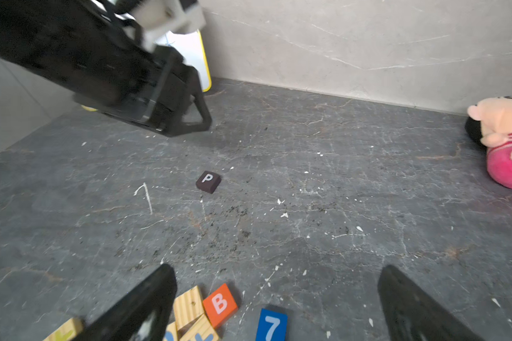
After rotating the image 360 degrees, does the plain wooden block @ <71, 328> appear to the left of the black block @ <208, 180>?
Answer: Yes
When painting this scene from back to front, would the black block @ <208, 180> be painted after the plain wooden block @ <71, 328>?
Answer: No
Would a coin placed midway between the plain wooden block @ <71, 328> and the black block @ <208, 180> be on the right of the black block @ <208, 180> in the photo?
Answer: No
